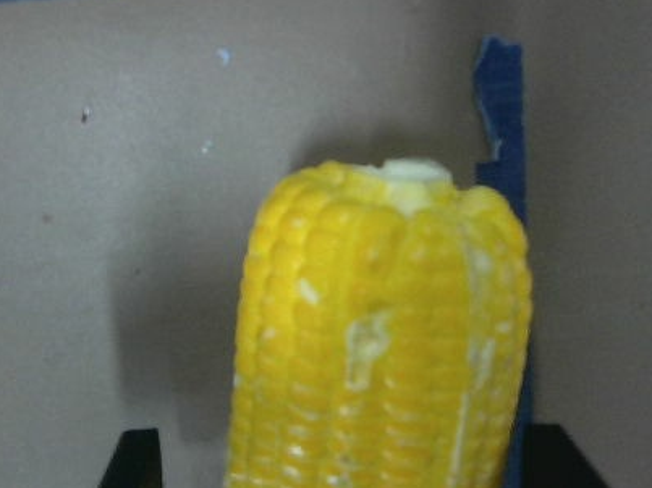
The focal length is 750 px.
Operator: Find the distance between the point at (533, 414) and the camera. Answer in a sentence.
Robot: The point at (533, 414) sits about 7.3 in away.
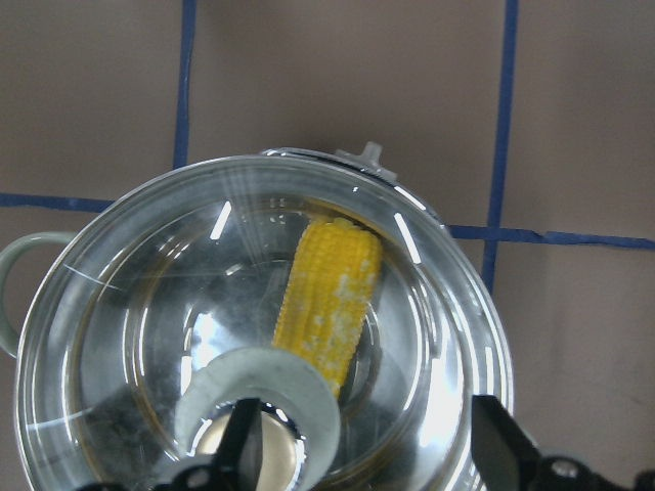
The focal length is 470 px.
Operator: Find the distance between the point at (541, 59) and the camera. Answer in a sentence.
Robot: The point at (541, 59) sits about 13.9 in away.
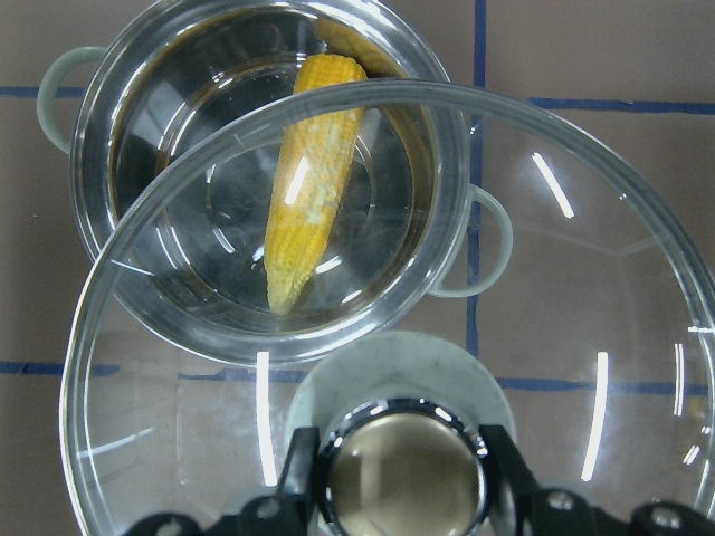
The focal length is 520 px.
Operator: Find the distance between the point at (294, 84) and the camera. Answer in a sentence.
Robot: The point at (294, 84) sits about 15.7 in away.
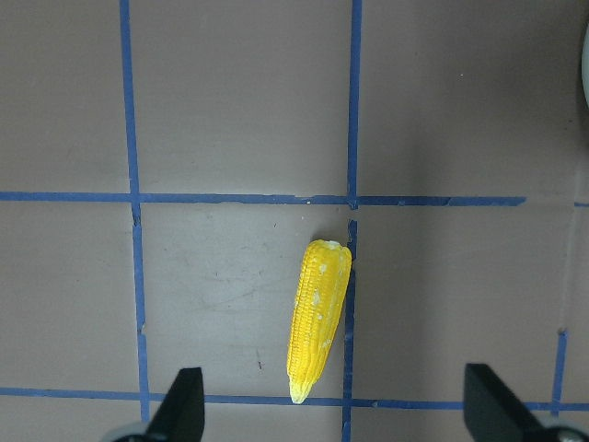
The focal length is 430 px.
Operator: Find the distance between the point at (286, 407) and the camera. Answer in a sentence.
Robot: The point at (286, 407) sits about 20.1 in away.
